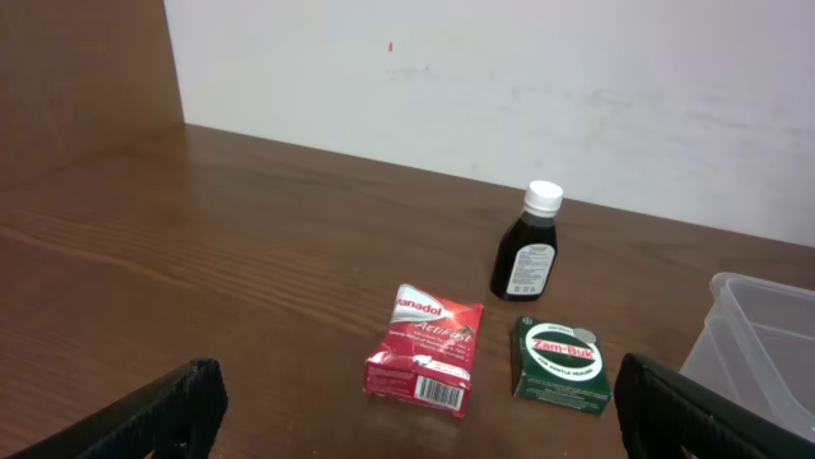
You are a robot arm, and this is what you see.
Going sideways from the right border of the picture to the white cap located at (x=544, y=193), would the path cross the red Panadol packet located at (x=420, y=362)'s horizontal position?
No.
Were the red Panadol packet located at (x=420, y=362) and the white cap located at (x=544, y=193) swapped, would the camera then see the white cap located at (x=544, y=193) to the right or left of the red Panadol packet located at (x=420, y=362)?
Left.
